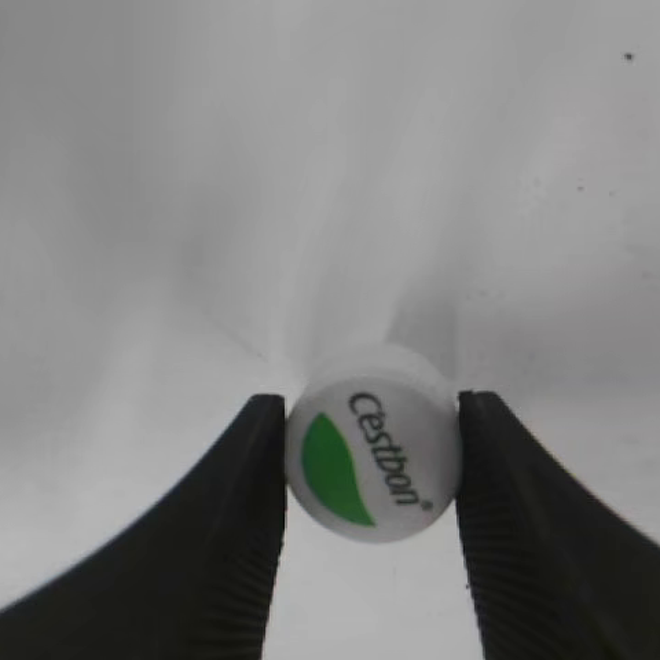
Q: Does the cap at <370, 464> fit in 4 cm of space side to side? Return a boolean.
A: true
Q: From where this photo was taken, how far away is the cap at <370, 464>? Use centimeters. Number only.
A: 10.8
